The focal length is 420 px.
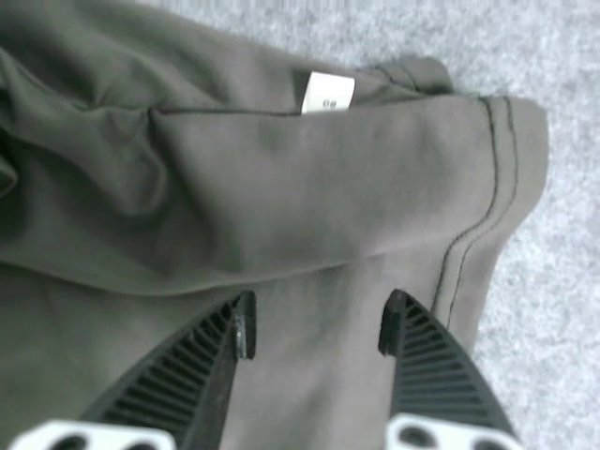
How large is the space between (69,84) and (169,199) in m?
0.06

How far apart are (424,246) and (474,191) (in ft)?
0.08

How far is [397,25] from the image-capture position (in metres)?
0.16

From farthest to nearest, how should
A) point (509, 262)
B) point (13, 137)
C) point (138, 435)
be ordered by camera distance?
point (509, 262), point (13, 137), point (138, 435)

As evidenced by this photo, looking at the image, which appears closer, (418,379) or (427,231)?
(418,379)

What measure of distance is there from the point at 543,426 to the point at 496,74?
0.13m

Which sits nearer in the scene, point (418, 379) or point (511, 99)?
point (418, 379)

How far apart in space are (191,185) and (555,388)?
15.3 centimetres

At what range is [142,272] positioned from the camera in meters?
0.14

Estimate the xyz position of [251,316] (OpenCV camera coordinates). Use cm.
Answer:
(-1.6, 2.7, 12.3)

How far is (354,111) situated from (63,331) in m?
0.12

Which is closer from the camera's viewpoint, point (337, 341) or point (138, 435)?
point (138, 435)

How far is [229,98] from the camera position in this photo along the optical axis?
15.4cm

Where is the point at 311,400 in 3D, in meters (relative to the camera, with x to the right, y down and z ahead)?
(0.002, 0.065, 0.157)

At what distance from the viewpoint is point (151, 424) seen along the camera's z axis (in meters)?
0.08

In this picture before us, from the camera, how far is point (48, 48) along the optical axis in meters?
0.15

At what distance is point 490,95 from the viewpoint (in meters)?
0.16

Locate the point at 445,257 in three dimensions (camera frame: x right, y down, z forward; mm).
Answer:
(51, 12, 156)

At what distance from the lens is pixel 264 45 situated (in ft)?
0.52

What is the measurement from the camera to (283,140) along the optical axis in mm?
149

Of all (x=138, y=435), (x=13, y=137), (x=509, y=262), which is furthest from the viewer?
(x=509, y=262)

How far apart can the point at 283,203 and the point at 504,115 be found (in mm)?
84

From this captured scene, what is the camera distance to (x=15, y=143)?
0.14 m
